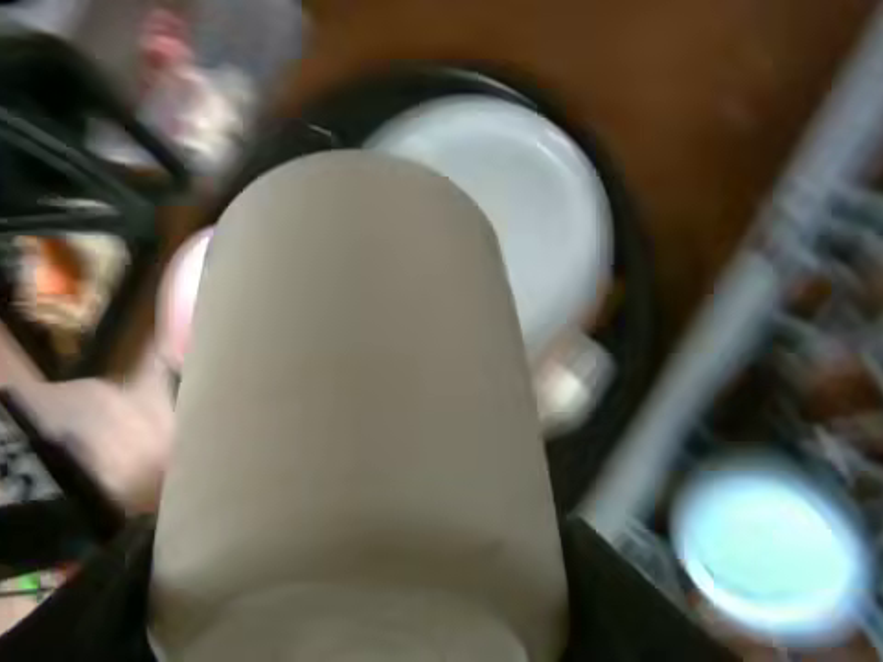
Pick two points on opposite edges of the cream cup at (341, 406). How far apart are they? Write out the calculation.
Actual size ≈ 5.9 cm
Edge pixels: (177, 406), (534, 406)
Apparent size = 534 − 177 = 357 px
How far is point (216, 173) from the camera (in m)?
0.51
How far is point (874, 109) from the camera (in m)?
0.25
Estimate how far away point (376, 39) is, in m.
0.46
